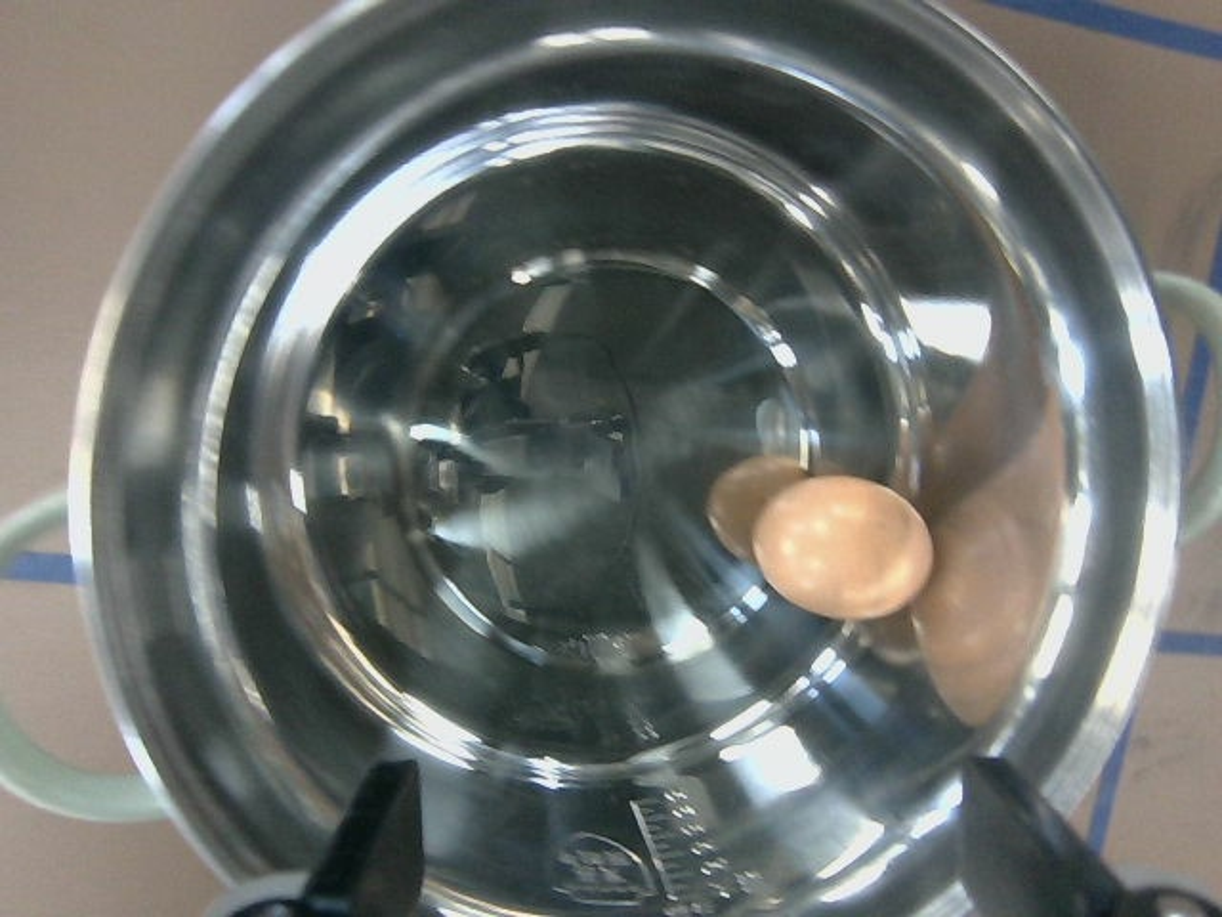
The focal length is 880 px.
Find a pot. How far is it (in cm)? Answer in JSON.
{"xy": [489, 272], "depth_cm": 26.0}
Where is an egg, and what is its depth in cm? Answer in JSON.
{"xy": [842, 545], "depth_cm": 24.7}
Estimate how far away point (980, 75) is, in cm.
18.0
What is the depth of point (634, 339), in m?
0.28
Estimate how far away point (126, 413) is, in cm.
17.8
